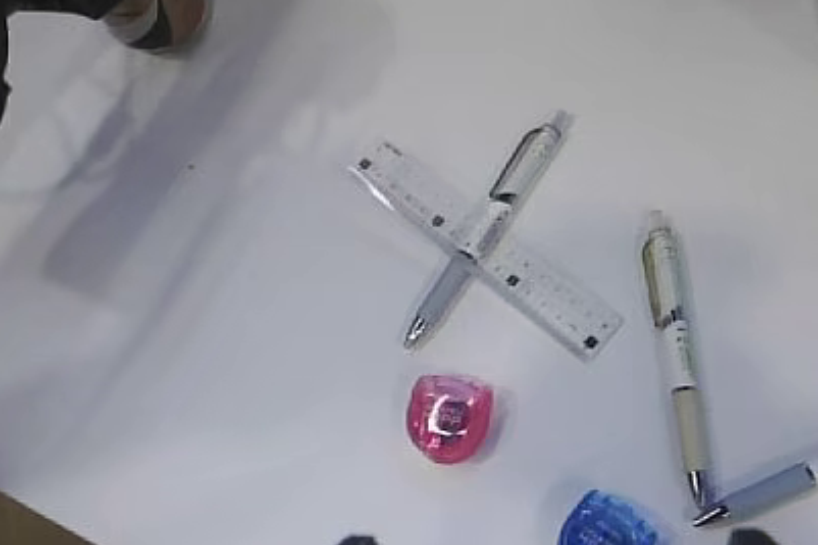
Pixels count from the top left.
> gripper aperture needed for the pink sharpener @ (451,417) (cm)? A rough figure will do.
4 centimeters.
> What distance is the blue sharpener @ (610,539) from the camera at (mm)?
430 millimeters.
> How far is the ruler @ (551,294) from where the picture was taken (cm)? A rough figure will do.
49 centimeters.
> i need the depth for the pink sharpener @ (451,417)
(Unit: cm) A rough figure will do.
46 centimeters.
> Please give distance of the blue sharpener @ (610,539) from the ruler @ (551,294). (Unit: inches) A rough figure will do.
5 inches.
